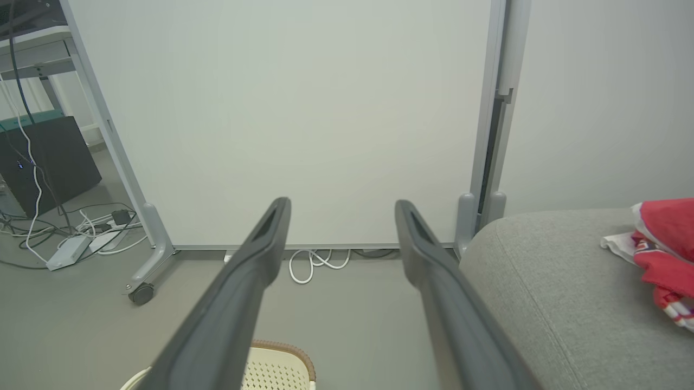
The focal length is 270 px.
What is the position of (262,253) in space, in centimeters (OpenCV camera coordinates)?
(-2.5, 1.8, 7.9)

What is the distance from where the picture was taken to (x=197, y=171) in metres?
0.75

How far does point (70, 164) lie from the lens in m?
1.58

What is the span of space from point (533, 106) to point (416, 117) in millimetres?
259

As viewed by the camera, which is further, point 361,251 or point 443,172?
point 361,251

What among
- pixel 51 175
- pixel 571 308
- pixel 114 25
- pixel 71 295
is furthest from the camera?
pixel 51 175

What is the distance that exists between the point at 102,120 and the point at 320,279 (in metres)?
0.76

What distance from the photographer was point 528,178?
66.4cm

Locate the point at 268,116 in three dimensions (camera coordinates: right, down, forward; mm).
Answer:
(-191, -194, 659)

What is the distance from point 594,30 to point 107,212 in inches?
76.76

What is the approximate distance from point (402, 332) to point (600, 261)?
44.8 centimetres

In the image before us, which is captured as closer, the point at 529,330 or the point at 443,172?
the point at 529,330

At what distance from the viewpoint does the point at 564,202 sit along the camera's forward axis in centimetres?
68.0

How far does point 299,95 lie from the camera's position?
629mm

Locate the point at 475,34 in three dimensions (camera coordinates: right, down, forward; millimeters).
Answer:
(271, -331, 538)

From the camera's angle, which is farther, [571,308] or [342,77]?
[342,77]

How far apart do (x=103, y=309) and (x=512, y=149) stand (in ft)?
4.03

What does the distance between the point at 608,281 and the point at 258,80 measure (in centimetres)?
69.8

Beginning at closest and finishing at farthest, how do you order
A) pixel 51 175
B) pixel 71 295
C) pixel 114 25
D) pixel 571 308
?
pixel 571 308 → pixel 114 25 → pixel 71 295 → pixel 51 175

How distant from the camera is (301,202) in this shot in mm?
763

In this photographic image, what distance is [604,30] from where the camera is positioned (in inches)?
19.54

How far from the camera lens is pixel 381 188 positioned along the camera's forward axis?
718mm

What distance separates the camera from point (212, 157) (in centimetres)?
72.8
